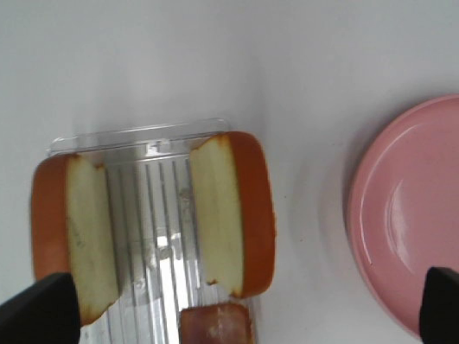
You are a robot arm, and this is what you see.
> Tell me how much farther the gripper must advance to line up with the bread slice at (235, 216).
Approximately 4.4 in.
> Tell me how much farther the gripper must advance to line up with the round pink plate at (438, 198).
Approximately 9.5 in.
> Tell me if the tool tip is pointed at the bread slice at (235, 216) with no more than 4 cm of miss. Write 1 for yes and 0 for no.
1
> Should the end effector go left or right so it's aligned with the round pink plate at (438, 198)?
Right.
